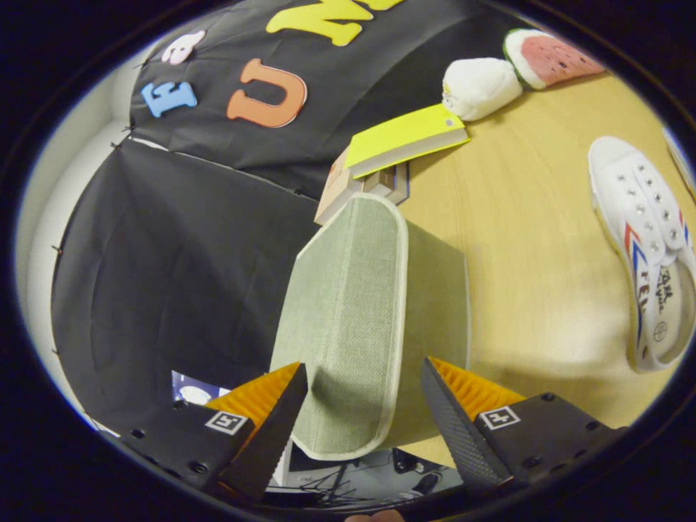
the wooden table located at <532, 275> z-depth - 18 cm
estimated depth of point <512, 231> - 21 cm
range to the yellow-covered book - 39 cm
